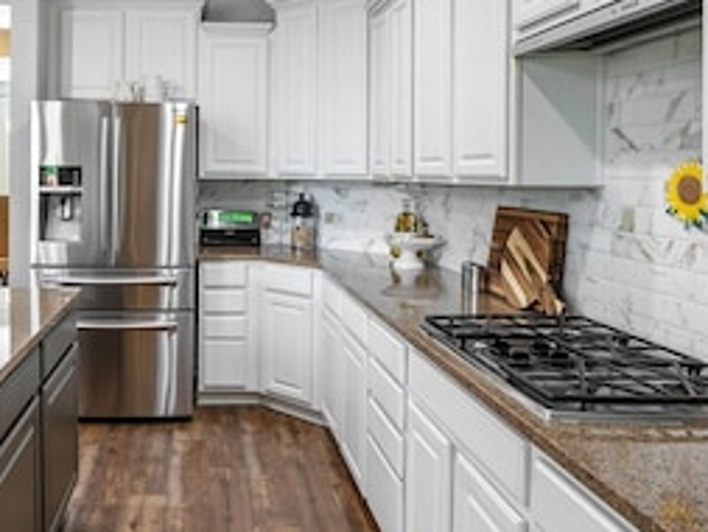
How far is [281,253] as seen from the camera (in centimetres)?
457

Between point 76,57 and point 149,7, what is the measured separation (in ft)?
1.74

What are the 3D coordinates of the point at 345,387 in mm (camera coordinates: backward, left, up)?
(-3488, 71, -514)

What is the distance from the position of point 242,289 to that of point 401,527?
208 centimetres

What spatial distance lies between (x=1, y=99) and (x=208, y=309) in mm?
7509

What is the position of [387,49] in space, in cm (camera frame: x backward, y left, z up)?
(-383, -14, 108)

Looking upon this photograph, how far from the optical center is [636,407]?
1648mm

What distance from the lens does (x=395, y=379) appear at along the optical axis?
2.60 m

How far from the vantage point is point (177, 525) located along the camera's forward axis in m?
2.99

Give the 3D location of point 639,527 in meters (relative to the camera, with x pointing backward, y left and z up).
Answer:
(-1.22, -0.38, -0.36)

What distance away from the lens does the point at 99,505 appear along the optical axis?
10.1 feet

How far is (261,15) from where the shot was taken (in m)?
4.89

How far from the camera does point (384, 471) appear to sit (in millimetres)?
2789

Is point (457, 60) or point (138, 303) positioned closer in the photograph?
point (457, 60)

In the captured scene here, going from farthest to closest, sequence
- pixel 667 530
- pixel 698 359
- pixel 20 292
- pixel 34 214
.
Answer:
pixel 34 214 > pixel 20 292 > pixel 698 359 > pixel 667 530

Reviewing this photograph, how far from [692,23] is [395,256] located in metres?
1.81

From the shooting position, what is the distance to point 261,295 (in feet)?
14.3

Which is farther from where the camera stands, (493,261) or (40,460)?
(493,261)

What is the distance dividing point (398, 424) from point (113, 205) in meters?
2.18

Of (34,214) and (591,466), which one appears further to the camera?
(34,214)

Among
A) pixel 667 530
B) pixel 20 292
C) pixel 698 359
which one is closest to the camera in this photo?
pixel 667 530

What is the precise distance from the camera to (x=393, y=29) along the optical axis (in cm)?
373

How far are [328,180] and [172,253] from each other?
1089 mm
